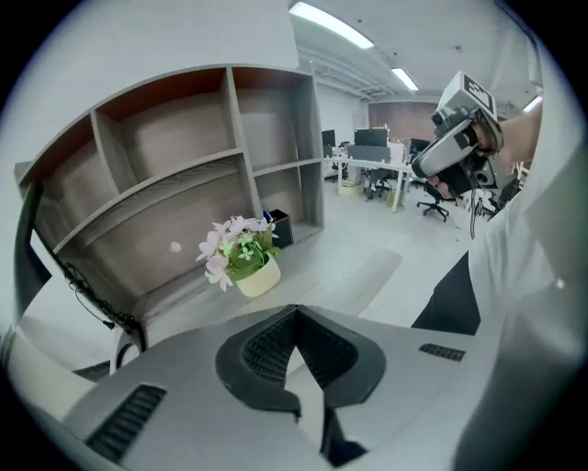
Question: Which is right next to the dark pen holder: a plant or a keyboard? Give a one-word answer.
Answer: Plant

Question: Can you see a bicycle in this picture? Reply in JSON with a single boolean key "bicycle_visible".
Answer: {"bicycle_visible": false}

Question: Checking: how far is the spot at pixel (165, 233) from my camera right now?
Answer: It's 0.363 m away.

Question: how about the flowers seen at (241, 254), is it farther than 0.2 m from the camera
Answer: Yes

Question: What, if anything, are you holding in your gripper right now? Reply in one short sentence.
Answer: The gripper isn't holding anything.

